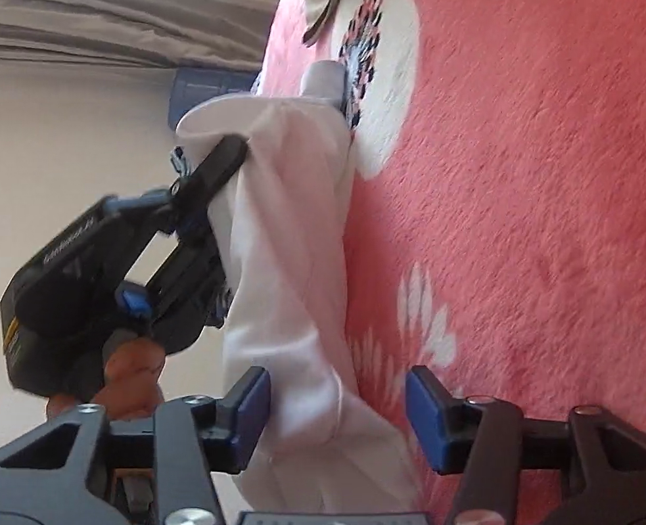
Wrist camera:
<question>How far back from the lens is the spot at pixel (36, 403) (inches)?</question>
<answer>The spot at pixel (36, 403) sits about 49.4 in away.</answer>
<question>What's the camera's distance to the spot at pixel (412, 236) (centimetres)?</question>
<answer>Its depth is about 21.1 cm.</answer>
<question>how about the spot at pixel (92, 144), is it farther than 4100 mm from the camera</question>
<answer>No.</answer>
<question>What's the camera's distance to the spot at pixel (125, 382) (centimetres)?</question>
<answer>Depth: 23.4 cm.</answer>
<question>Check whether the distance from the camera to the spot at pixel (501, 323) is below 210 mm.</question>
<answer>Yes.</answer>
